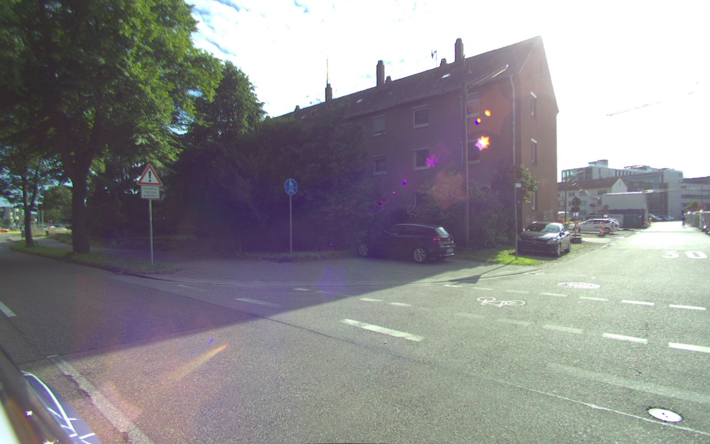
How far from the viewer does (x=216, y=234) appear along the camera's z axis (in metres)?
19.2

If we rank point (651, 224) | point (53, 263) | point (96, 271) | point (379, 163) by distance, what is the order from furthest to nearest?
point (651, 224)
point (379, 163)
point (53, 263)
point (96, 271)

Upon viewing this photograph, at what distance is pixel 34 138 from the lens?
60.9 feet

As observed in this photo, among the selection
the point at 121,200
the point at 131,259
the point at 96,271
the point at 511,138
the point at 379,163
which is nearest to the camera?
the point at 96,271

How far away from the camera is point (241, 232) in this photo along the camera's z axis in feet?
60.2

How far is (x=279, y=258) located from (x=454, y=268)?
6.43 meters

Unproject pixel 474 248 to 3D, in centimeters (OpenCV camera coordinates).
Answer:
(547, 118, 1619)

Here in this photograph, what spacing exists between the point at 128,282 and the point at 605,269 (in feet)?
47.8

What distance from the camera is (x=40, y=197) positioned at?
28.4 metres

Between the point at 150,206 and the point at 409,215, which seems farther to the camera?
the point at 150,206

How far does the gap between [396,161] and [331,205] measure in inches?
424

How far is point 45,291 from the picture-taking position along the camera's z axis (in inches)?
348

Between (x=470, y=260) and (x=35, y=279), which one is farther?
(x=470, y=260)

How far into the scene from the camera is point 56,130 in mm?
20223

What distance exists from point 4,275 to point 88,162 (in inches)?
332

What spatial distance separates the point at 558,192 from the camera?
89.6 feet

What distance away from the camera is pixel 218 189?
17.6 m

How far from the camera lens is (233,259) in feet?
49.8

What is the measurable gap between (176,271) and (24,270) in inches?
262

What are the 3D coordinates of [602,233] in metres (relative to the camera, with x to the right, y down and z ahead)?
(23.57, 1.17, 34.29)

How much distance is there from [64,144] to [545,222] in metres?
27.8

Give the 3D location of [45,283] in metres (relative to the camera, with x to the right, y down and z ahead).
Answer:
(-8.45, 1.69, 10.26)

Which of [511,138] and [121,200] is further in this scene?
[121,200]
